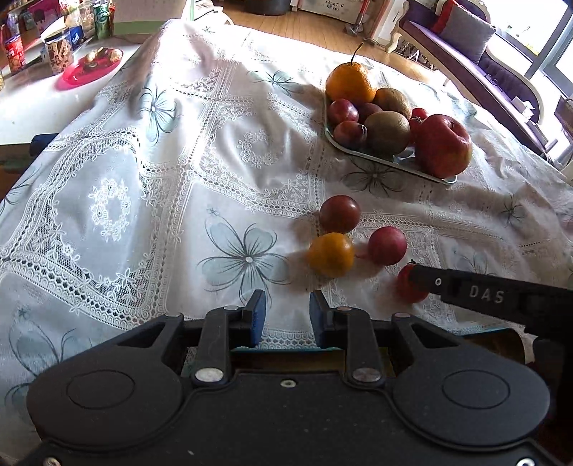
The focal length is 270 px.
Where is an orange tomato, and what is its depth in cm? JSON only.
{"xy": [331, 254], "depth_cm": 21.1}
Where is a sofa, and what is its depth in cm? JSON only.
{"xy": [465, 67], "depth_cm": 105.1}
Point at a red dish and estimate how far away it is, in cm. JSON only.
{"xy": [91, 66], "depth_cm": 44.0}
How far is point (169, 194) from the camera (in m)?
0.20
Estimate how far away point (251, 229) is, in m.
0.23
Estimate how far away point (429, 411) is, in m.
0.04
